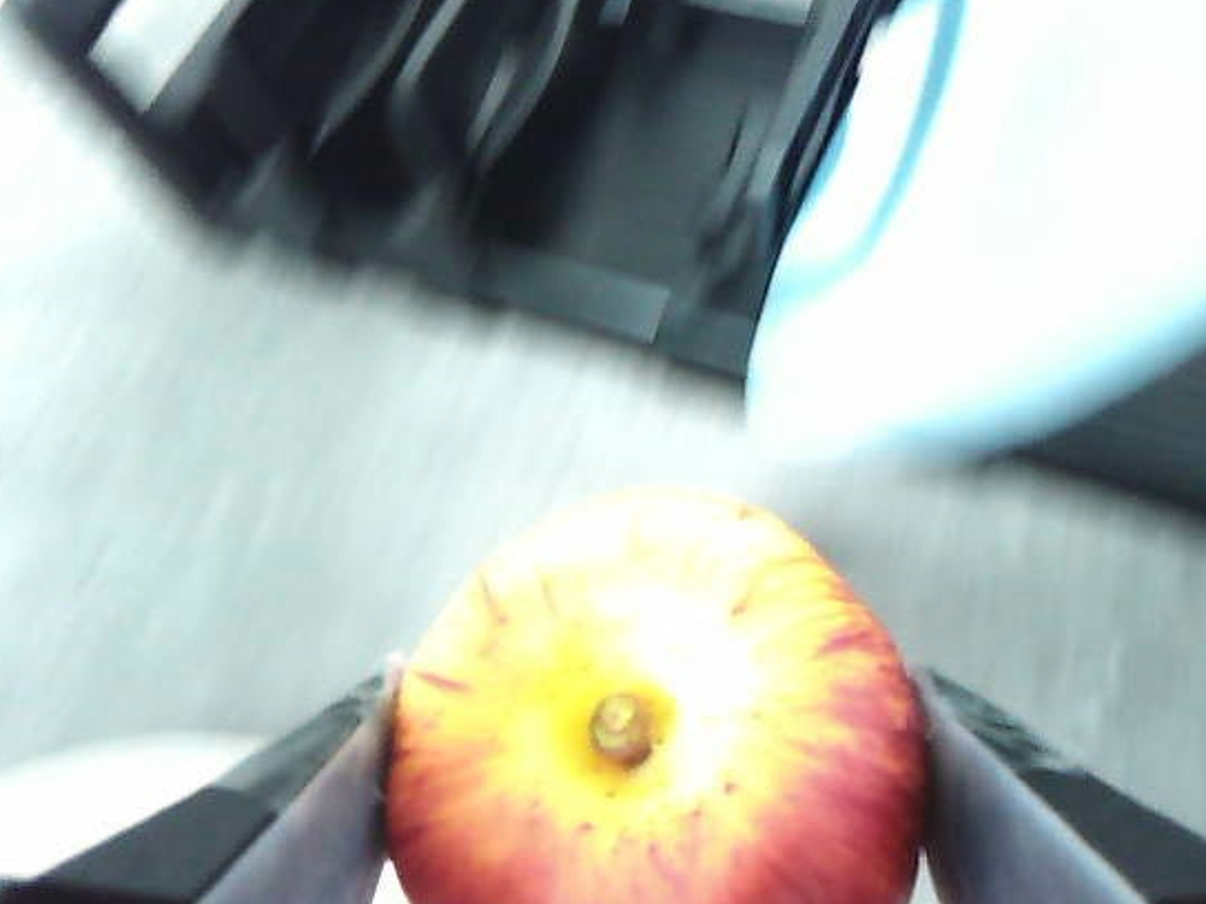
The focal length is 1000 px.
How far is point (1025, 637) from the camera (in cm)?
20.8
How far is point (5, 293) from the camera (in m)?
0.282
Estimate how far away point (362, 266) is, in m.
0.248
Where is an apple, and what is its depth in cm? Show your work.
Position in the image: (663, 725)
Endpoints: (393, 758), (925, 764)
Span in pixels = √((925 − 393)² + (764 − 758)²) = 532 px
Physical span ≈ 5.8 cm
Depth = focal length × physical span / span in pixels = 1000 × 5.8 / 532 = 10.9 cm
